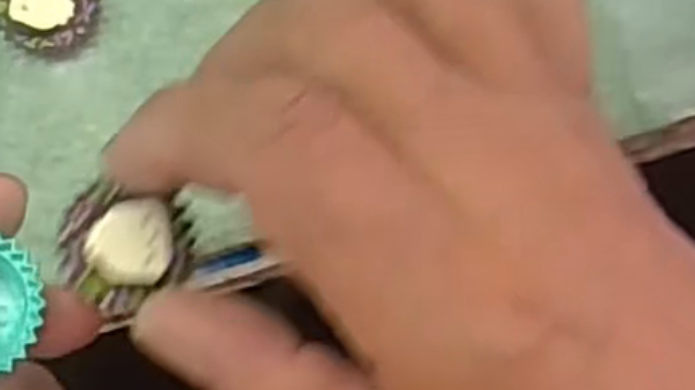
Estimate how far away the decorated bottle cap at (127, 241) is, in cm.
22.2
